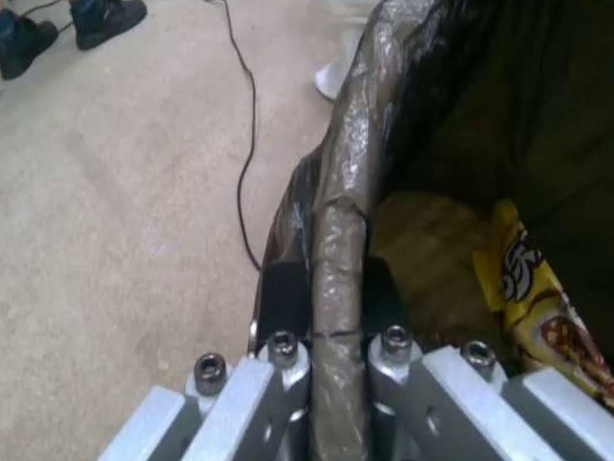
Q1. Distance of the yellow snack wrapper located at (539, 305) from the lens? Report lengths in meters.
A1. 0.241 metres

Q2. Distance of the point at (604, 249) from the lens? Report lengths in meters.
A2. 0.222 metres

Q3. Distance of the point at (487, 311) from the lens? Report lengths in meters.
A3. 0.268 metres

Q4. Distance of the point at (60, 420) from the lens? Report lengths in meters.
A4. 0.591 metres

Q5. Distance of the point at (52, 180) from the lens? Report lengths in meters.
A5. 0.940 metres

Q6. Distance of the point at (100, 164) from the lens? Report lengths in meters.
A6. 0.956 metres

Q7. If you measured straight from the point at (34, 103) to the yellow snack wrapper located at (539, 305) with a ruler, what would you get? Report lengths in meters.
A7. 1.430 metres

